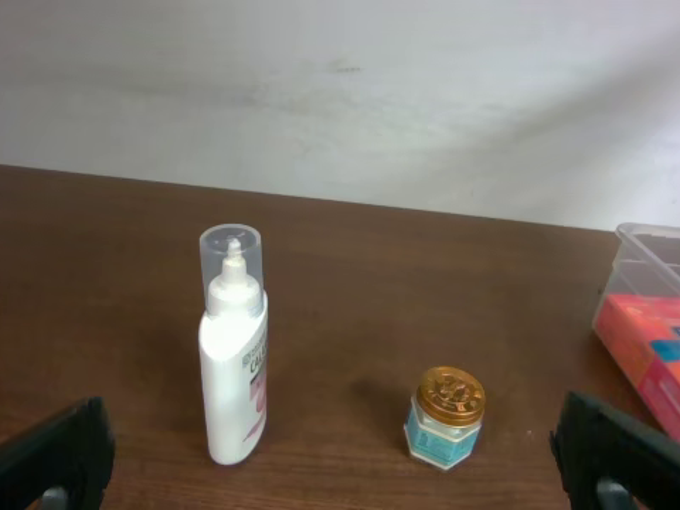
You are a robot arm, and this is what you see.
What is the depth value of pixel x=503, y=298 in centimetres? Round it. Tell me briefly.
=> The camera is 46cm from pixel x=503, y=298.
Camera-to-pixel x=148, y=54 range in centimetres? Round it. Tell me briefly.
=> Roughly 56cm.
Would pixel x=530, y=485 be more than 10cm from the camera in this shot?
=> yes
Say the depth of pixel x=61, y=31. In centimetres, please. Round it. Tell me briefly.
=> Roughly 56cm.
